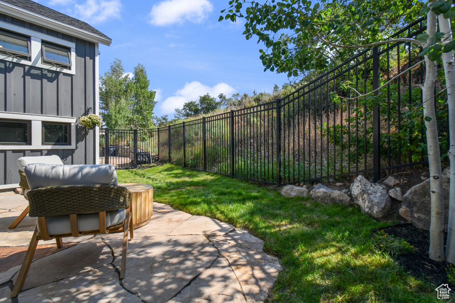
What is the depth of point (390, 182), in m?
2.920
